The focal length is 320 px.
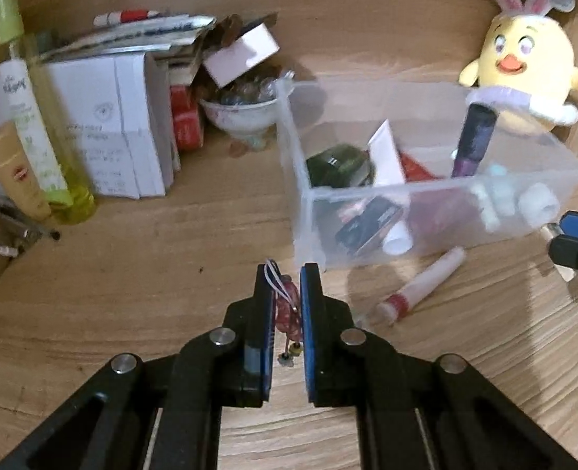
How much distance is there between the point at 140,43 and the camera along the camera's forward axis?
0.204 meters

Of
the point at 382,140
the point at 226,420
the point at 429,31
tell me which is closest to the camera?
the point at 226,420

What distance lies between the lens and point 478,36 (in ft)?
1.185

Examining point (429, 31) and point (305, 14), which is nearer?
point (305, 14)

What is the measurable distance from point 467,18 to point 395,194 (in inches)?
15.39

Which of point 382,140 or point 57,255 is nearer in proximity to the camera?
point 57,255

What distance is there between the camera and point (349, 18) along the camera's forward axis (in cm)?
33.0

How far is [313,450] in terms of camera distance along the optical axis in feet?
0.470

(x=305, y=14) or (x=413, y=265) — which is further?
(x=305, y=14)

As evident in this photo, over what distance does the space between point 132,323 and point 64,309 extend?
6.3cm

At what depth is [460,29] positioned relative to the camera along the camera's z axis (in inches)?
13.82

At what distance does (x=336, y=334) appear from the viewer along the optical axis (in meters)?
0.085

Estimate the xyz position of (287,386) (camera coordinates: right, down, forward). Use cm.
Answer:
(-0.1, 8.7, 17.0)

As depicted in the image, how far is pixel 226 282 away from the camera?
0.219 m

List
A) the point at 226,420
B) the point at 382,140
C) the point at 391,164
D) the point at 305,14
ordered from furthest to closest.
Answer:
the point at 305,14
the point at 382,140
the point at 391,164
the point at 226,420

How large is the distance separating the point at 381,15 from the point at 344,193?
1.045ft

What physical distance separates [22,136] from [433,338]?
33.7cm

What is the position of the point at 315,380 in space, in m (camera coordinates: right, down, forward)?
(0.006, 0.035, 0.072)

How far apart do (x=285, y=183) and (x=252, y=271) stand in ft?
0.294

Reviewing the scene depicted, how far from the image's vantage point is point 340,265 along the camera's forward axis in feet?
0.725

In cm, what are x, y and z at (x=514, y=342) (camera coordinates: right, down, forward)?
(15.4, 8.0, 17.4)

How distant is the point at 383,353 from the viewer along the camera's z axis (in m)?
0.073

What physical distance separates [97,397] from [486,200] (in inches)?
8.96
